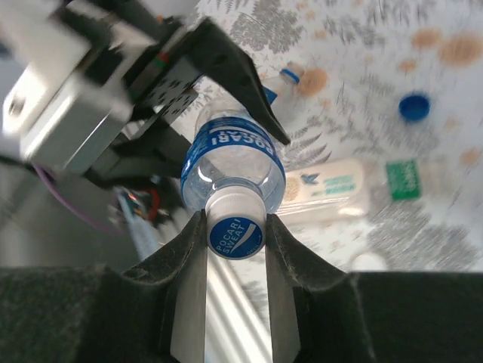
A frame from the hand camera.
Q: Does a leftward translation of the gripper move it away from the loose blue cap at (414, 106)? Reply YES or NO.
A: YES
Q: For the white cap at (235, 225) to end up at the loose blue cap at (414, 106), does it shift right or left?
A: right
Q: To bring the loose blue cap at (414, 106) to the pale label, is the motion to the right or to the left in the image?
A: left
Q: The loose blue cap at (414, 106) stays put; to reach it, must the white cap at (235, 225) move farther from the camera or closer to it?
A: farther
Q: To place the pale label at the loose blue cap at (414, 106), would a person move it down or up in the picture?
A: up
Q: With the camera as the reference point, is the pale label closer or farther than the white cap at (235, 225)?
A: farther
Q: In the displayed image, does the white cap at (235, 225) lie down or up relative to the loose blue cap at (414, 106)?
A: down
